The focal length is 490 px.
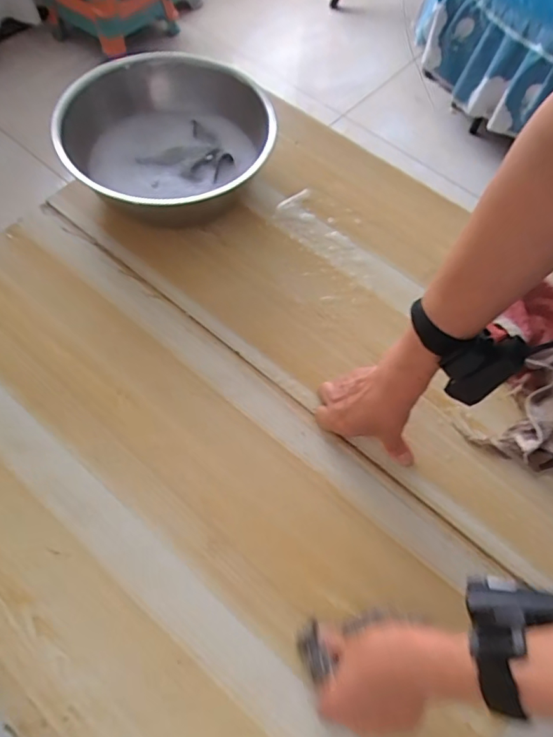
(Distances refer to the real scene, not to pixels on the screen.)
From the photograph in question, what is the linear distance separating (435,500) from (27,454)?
44.0 cm

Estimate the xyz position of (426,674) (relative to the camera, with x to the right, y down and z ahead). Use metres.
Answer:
(0.108, 0.222, 0.354)

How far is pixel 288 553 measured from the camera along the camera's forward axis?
0.50m

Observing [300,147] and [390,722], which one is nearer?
[390,722]

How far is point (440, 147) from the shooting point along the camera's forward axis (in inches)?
61.53

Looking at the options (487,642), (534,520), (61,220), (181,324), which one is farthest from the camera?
(61,220)

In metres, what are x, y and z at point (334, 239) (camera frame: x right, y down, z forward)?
(0.079, -0.178, 0.672)

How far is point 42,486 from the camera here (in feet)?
1.66

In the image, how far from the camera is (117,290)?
622mm

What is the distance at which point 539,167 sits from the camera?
28.6cm

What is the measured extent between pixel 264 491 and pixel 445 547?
0.635 feet

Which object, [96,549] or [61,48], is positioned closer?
[96,549]

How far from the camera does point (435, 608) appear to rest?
463 mm

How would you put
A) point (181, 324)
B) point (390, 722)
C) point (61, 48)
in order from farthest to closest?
point (61, 48)
point (181, 324)
point (390, 722)

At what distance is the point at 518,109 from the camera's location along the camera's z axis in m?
1.31

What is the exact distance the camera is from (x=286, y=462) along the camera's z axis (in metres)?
0.53

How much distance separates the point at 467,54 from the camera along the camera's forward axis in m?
1.34

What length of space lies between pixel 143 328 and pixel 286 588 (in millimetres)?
338

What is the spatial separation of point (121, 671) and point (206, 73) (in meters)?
0.76

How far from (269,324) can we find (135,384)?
17.6cm

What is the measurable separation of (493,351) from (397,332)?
0.708 feet

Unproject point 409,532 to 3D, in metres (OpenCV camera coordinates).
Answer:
(0.138, 0.170, 0.508)

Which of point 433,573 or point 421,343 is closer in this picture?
point 421,343
